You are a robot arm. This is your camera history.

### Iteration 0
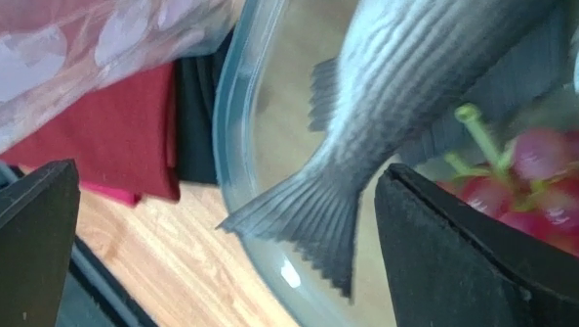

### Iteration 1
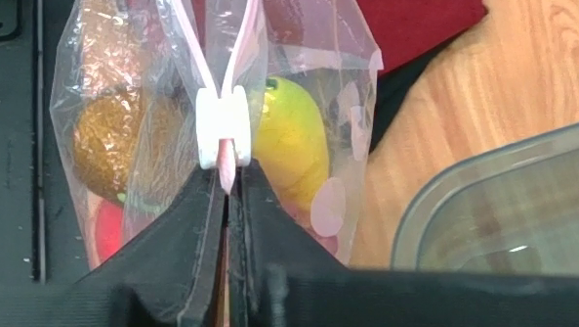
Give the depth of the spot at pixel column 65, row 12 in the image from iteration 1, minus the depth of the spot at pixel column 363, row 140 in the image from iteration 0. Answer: 27.0 cm.
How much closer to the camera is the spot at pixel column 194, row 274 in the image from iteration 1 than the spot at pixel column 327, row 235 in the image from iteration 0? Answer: 17.0 cm.
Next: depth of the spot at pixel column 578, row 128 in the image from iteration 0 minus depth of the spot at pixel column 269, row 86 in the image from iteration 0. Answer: Approx. -7.9 cm.
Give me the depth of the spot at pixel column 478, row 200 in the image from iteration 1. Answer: Approx. 38.6 cm.
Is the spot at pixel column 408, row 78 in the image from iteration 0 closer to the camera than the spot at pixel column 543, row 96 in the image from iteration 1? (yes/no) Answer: Yes.
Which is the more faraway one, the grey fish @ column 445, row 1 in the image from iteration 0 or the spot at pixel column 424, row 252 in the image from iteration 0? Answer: The grey fish @ column 445, row 1 in the image from iteration 0.
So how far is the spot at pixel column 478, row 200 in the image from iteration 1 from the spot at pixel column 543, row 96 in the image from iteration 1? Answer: Approx. 13.4 cm.
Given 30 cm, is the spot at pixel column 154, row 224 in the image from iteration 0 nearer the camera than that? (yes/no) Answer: No.
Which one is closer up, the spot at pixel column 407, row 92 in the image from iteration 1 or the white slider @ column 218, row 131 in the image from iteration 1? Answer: The white slider @ column 218, row 131 in the image from iteration 1.
